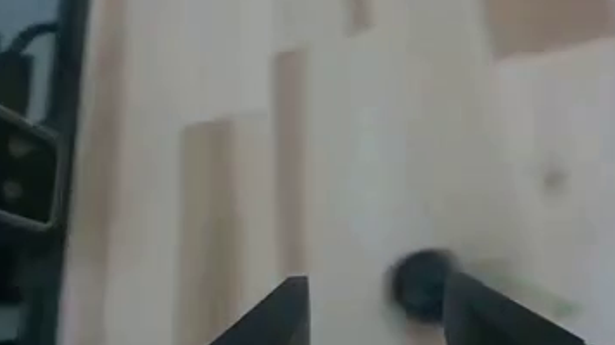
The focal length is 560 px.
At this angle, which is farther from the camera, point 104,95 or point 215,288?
point 104,95

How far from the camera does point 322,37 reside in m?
0.239

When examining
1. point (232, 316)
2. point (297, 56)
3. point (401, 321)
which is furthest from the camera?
point (297, 56)

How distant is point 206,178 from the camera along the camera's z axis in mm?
233

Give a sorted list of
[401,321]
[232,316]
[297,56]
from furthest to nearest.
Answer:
[297,56] > [232,316] > [401,321]

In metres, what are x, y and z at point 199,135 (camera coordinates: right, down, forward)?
(-0.045, -0.015, 0.241)

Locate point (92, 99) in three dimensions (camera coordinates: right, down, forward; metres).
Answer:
(-0.101, -0.034, 0.268)

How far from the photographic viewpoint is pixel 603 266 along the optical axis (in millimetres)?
173

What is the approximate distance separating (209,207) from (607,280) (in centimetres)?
14.6

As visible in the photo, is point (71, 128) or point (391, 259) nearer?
point (391, 259)

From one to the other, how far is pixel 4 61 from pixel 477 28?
19.6 cm

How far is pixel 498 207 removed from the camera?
0.623 feet

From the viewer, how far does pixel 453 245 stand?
19.0cm

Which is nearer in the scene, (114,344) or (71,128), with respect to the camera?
(114,344)

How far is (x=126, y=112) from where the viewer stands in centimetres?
25.9

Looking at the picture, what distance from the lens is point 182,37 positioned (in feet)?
0.867

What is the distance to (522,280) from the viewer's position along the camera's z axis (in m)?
0.179

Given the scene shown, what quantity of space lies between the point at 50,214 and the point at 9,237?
1.8 centimetres

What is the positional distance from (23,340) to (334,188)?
144mm

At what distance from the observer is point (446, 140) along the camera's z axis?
205 millimetres

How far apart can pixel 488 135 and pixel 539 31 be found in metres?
0.045

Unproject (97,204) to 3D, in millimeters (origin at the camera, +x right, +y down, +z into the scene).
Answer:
(-91, 14, 246)
